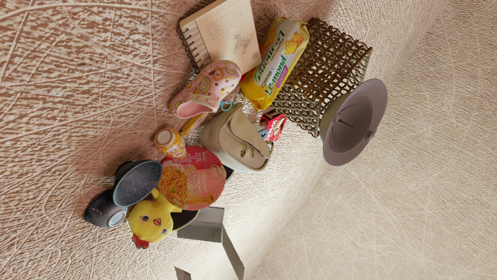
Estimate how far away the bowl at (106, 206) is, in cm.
86.2
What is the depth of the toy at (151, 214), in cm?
100.5
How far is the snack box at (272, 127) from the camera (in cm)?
135.3
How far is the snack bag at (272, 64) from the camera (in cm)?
92.6
